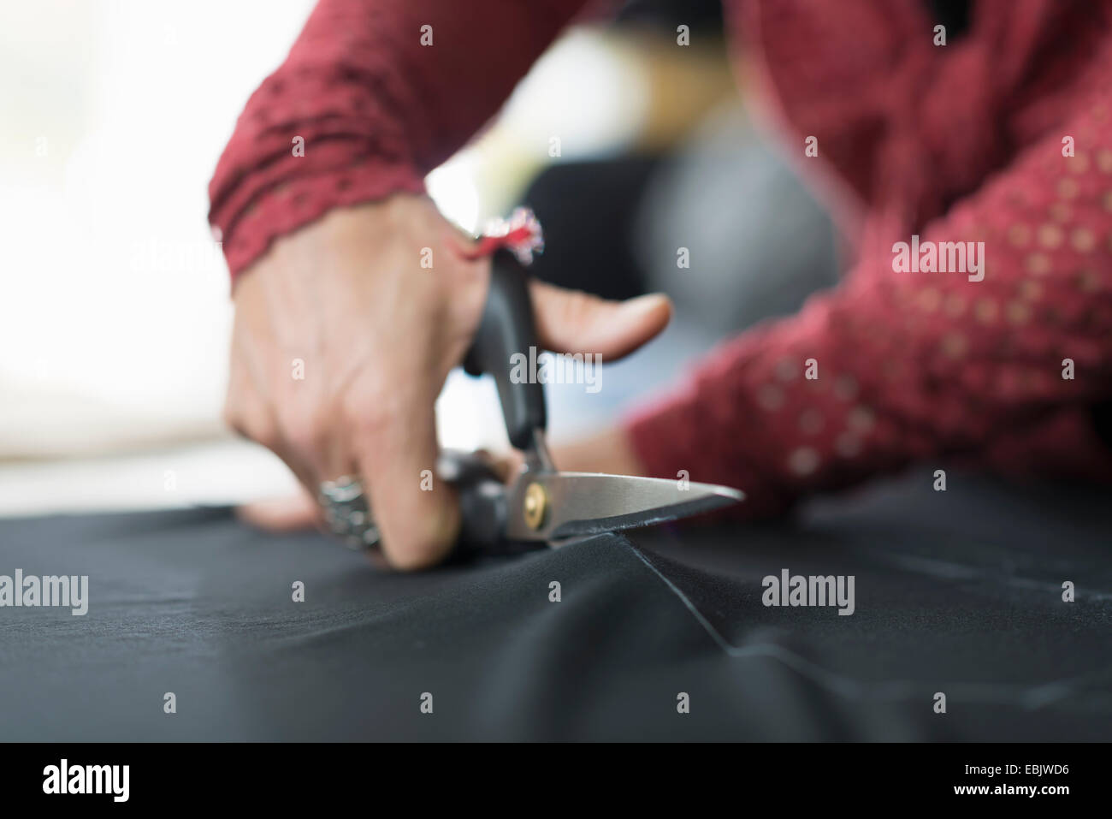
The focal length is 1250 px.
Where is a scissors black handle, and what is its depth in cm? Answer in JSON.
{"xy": [511, 348], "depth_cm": 41.6}
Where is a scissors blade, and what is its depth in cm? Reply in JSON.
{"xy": [608, 503], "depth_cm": 36.5}
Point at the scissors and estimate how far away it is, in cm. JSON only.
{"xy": [540, 480], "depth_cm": 39.9}
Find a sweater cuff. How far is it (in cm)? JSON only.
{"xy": [307, 204], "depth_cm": 42.6}
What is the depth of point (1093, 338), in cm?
45.8
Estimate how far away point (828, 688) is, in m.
0.288
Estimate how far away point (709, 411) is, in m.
0.551
